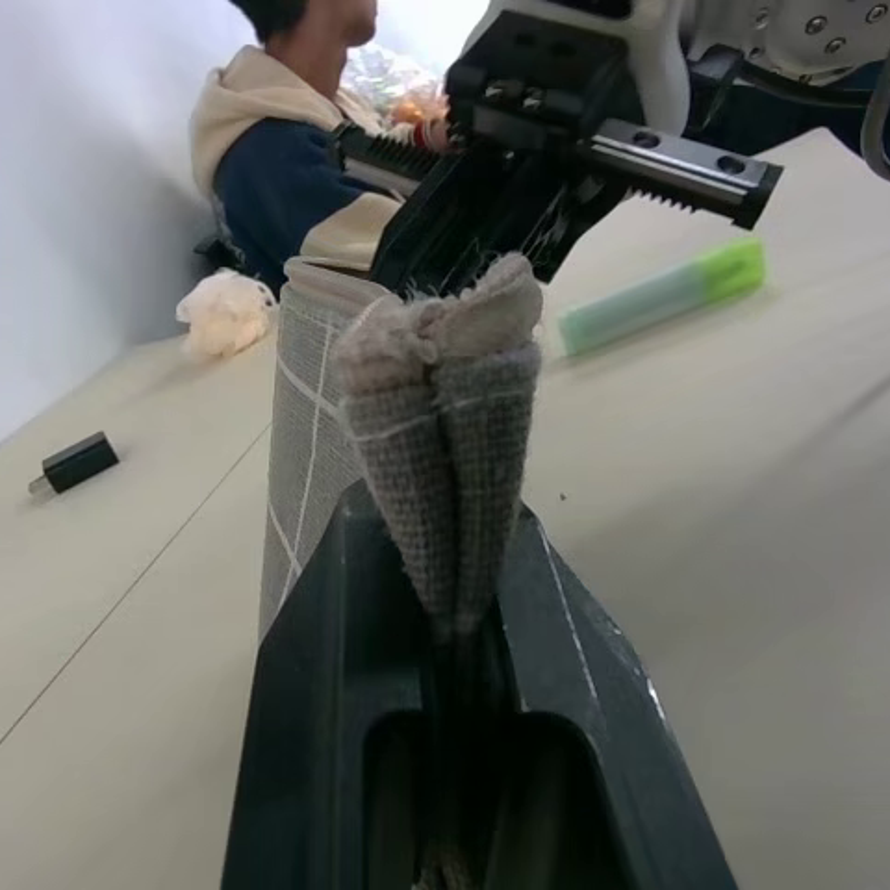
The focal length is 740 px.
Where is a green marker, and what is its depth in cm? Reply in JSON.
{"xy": [664, 299], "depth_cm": 38.4}
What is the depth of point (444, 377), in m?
0.061
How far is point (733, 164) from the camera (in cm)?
16.7
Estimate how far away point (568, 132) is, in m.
0.168
